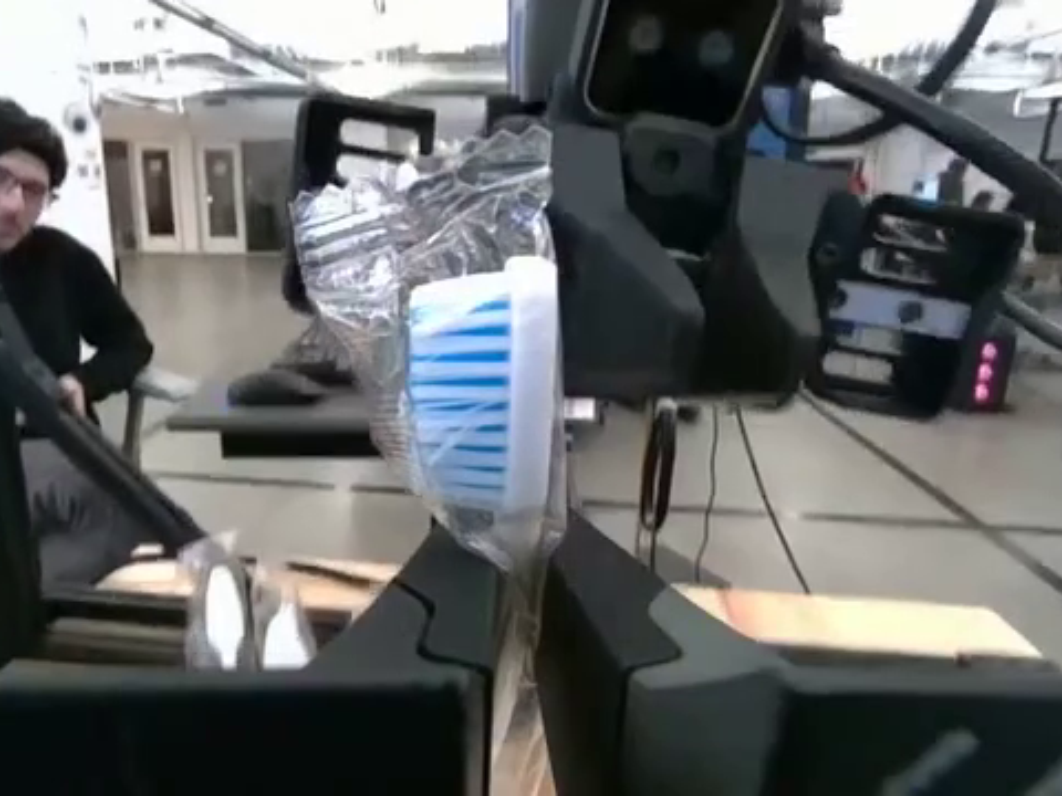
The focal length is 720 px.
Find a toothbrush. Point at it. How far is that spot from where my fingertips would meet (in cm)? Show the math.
Where the fingertips would meet: pixel (510, 521), depth ≈ 10.9 cm
Toothbrush: pixel (481, 319), depth ≈ 8.4 cm
Forward = object depth - fingertip depth = 8.4 - 10.9 = -2.5 cm
Right of the fingertips ≈ -0.6 cm
Down from the fingertips ≈ -2.8 cm
Distance = sqrt(forward^2 + right^2 + down^2) = sqrt((-2.5)^2 + (-0.6)^2 + (-2.8)^2) = 3.8 cm
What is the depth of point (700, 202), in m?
0.184
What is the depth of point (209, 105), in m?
4.351
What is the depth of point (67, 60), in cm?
335.3
